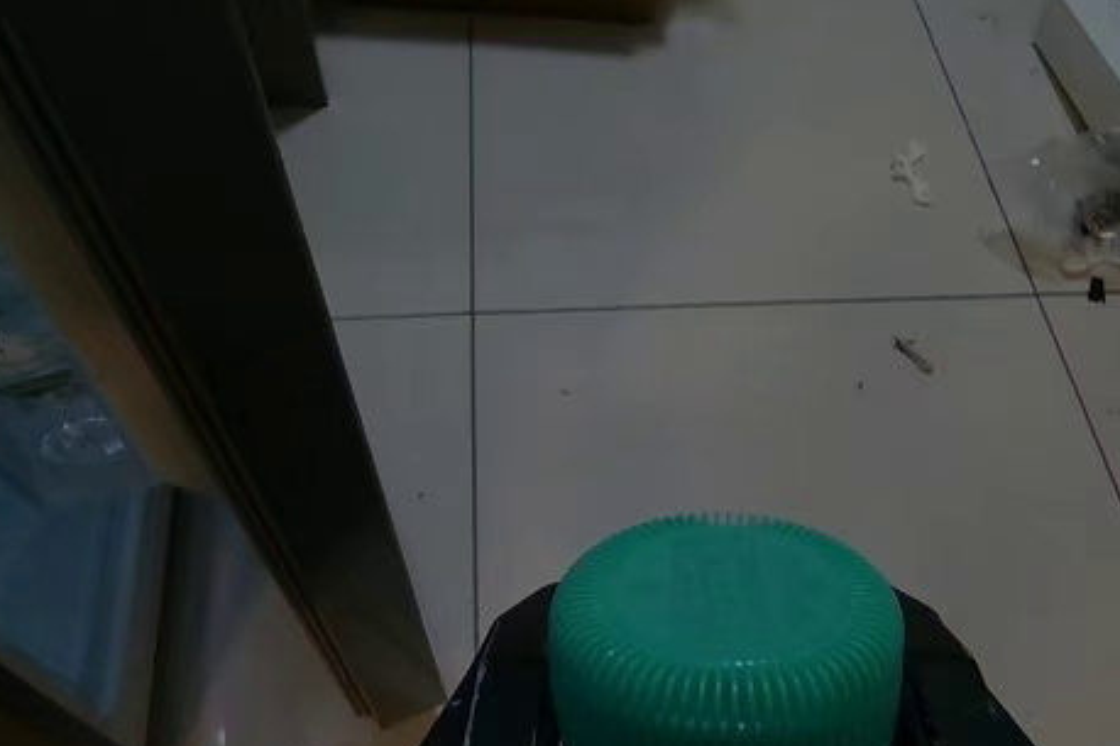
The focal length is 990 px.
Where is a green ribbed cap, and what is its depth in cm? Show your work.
Position in the image: (727, 649)
Opposite edges: (551, 683), (898, 683)
Size in the image = 898 - 551 = 347 px
Actual size ≈ 2.4 cm
Depth = focal length * actual size / size in the image = 990 * 2.4 / 347 = 6.8 cm
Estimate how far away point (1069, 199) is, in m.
0.929
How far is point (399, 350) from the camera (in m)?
0.825
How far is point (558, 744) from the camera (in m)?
0.075
